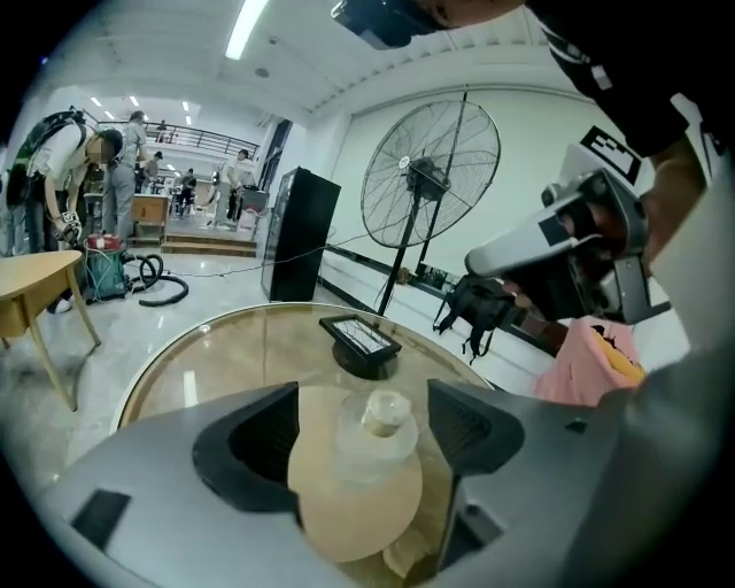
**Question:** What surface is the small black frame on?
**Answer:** A round glass-topped table

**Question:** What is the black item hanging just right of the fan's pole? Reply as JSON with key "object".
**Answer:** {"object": "backpack"}

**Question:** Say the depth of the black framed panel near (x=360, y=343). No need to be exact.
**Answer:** Close to 1 ft.

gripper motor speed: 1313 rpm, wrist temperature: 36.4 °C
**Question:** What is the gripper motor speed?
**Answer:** 1313 rpm

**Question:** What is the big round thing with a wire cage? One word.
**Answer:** Fan

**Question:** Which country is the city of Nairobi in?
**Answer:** Nairobi is in Kenya.

